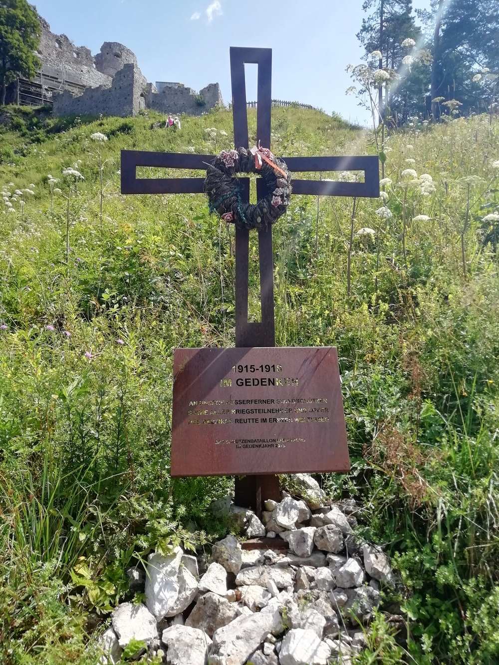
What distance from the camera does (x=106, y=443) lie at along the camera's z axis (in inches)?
86.2

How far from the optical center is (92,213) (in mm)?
6105

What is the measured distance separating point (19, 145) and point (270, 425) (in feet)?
79.9

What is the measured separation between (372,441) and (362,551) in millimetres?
556

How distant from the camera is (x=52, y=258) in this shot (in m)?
4.46

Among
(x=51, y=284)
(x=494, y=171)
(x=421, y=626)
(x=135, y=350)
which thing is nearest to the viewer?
(x=421, y=626)

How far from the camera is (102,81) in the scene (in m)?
34.5

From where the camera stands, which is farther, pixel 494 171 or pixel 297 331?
pixel 494 171

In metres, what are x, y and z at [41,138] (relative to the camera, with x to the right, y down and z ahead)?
(-10.46, -9.77, 21.30)

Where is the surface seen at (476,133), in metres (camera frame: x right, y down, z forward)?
(3.28, -2.87, 6.11)

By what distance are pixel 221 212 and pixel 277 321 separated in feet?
4.40

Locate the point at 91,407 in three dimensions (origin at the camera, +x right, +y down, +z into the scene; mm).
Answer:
(-869, 412, 2328)

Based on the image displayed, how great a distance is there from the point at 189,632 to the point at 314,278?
3064 mm

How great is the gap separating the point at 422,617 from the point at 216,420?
4.01ft

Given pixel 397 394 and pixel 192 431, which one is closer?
pixel 192 431

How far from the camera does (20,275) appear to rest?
4.10 meters

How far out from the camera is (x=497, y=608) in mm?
1608

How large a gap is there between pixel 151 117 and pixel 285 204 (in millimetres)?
22745

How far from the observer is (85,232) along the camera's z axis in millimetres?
5074

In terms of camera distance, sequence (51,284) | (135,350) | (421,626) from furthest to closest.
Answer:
1. (51,284)
2. (135,350)
3. (421,626)

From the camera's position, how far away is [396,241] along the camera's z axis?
15.0 feet

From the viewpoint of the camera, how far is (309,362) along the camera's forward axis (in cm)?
228

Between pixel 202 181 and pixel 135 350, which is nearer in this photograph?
pixel 202 181
